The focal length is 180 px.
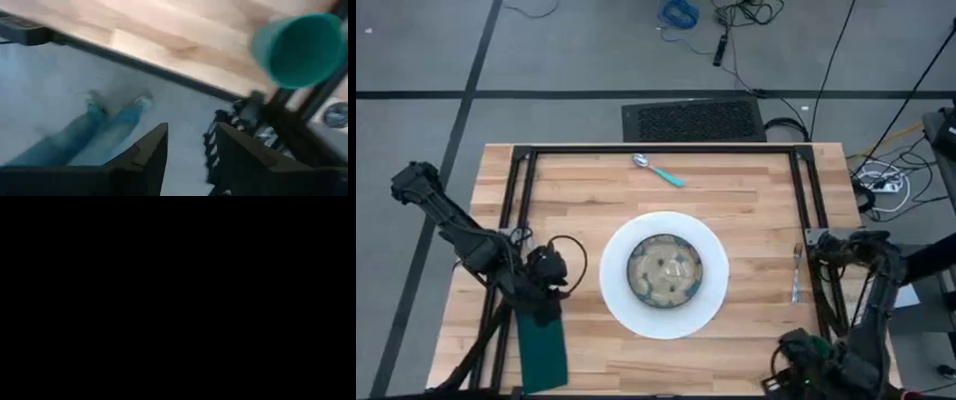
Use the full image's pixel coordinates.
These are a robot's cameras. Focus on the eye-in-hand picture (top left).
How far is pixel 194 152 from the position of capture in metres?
1.159

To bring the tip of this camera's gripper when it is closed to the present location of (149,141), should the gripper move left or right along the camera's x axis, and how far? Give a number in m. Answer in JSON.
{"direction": "left", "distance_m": 0.022}

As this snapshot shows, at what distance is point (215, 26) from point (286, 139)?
0.201 m

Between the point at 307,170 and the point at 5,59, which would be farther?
the point at 5,59

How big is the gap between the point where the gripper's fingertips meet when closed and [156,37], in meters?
0.216

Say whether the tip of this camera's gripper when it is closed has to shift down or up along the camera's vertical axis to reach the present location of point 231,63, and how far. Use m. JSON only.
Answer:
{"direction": "up", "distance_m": 0.078}

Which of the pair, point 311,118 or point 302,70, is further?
point 311,118

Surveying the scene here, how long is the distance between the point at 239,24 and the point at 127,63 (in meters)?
0.193

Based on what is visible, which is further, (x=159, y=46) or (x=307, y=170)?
(x=159, y=46)

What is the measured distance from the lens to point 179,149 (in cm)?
115.2

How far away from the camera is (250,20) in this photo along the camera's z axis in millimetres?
266

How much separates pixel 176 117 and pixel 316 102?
2.624 ft

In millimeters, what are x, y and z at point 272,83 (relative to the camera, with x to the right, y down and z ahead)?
(171, -27, 305)

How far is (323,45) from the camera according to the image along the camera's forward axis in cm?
22.8

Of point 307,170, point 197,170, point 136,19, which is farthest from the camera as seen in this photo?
point 197,170

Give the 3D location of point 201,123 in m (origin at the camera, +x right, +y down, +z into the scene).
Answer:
(0.161, 0.145, 1.061)

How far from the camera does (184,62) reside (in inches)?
11.82

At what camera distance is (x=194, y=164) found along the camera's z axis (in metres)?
1.201

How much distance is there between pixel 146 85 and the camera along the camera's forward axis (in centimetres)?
97.4

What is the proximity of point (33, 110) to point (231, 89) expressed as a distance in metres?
1.248

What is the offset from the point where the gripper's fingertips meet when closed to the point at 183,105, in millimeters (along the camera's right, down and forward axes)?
(37, 14, 903)

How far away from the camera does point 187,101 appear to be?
39.50 inches

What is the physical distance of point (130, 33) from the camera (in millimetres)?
285

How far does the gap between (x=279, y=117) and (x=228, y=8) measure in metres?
0.195

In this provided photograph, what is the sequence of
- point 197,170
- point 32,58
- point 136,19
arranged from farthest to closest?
1. point 197,170
2. point 32,58
3. point 136,19

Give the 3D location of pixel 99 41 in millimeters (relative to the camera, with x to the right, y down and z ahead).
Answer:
(-126, -96, 293)

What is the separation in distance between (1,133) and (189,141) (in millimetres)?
1260
